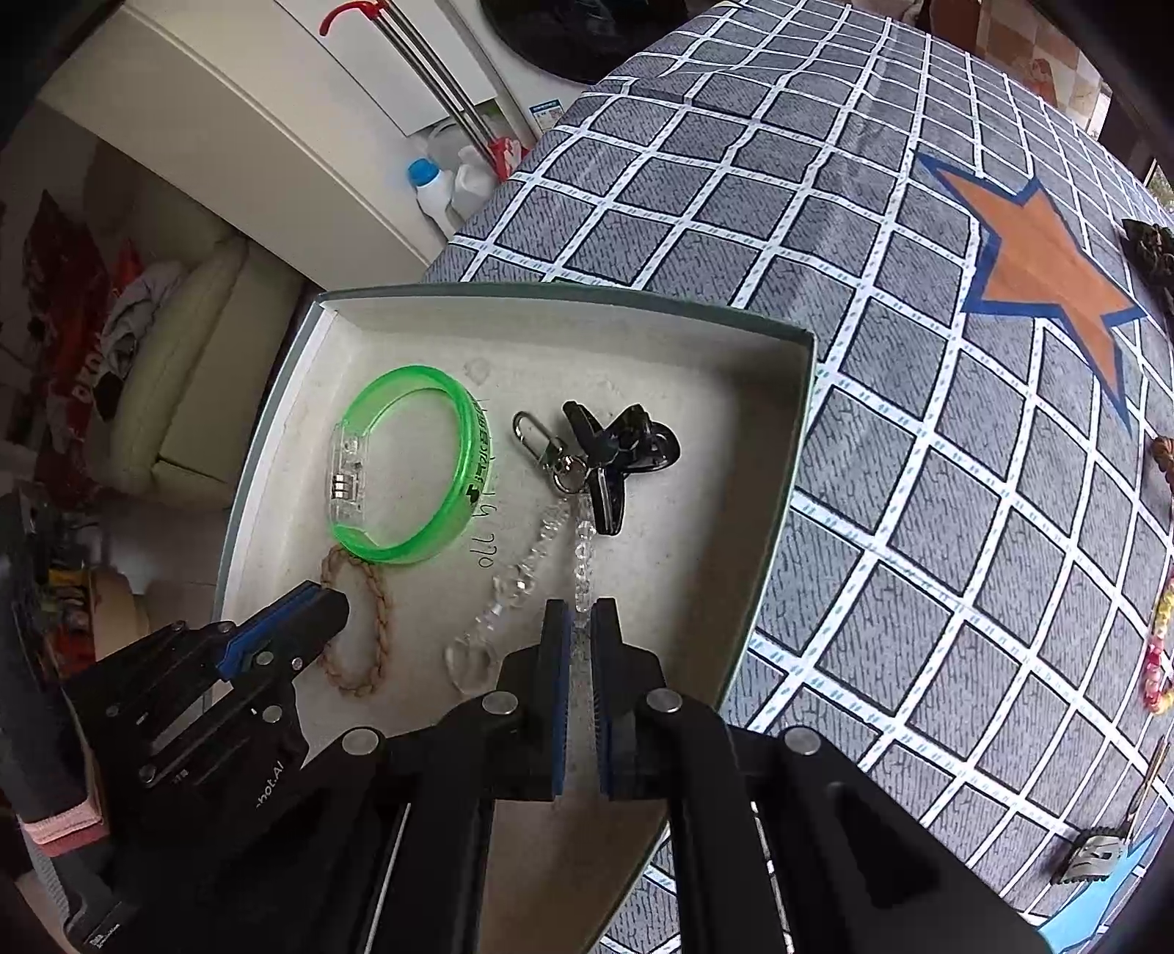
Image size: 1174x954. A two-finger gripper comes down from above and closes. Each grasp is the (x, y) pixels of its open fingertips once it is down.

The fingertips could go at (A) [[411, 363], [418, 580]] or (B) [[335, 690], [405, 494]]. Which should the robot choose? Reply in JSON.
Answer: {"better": "A", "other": "blocked"}

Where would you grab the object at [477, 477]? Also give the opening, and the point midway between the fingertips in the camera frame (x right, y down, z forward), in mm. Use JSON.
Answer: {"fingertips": [[365, 573], [449, 361]], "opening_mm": 90, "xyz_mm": [-66, -13, 166]}

